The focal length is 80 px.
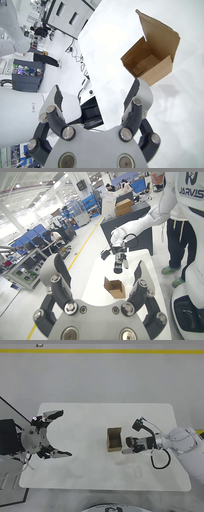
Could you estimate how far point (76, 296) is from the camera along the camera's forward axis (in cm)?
152.1

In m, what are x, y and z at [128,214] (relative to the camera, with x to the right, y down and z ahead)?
(0.413, -0.601, 1.059)

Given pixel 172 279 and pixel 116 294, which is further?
pixel 172 279

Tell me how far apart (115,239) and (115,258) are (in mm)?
127

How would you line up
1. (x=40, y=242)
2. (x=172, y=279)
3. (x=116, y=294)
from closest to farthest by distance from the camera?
(x=116, y=294) < (x=172, y=279) < (x=40, y=242)

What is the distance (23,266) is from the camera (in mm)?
2626

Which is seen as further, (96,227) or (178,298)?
(96,227)

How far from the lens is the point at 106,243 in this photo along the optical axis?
100.19 inches

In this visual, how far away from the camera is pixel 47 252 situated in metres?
3.056

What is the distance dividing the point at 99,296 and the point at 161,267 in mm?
1205

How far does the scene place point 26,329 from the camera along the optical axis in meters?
1.393

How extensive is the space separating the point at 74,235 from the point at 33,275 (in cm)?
314.1

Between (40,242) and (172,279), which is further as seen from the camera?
(40,242)

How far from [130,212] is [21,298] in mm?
3951

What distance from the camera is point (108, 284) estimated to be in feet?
1.685

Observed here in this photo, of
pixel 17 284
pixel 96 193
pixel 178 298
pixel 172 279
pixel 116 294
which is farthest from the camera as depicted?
pixel 96 193

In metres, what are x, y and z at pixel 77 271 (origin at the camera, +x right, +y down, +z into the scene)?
(-0.627, 0.400, 2.122)

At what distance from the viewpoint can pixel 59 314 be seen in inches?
54.18

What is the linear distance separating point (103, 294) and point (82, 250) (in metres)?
2.508

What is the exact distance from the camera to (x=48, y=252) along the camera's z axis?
3.058 m

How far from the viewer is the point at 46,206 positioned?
644.1 centimetres

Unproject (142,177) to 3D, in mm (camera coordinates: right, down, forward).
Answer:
(3075, -5663, 4898)

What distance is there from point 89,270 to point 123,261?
5.210 ft
